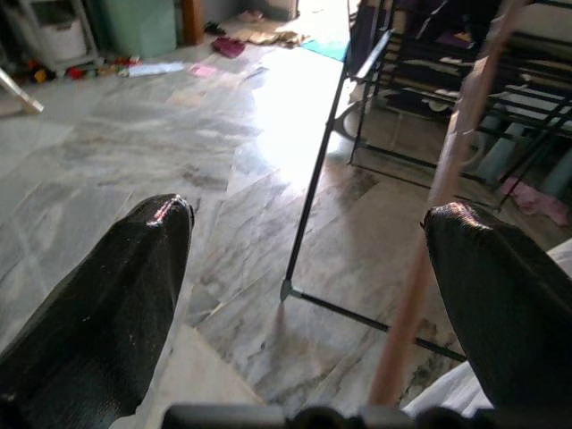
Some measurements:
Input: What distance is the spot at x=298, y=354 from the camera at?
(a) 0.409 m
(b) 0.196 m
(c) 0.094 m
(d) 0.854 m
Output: (d) 0.854 m
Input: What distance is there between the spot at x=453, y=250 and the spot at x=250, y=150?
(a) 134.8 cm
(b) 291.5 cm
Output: (a) 134.8 cm
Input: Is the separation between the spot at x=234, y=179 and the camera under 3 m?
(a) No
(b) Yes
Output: (b) Yes
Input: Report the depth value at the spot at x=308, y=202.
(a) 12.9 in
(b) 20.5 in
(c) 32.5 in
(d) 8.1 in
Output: (c) 32.5 in
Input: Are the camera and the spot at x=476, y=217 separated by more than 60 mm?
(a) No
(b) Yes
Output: (b) Yes
